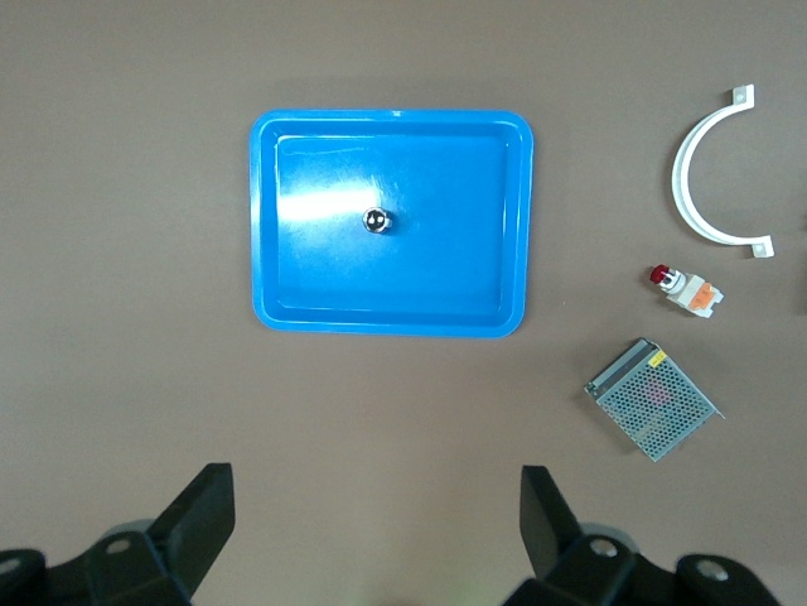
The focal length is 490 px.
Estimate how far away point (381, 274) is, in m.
0.621
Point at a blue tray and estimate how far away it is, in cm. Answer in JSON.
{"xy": [315, 278], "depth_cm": 62.6}
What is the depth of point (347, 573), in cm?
68.5
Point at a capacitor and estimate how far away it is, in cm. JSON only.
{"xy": [377, 221], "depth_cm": 56.4}
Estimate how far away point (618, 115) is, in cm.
57.9
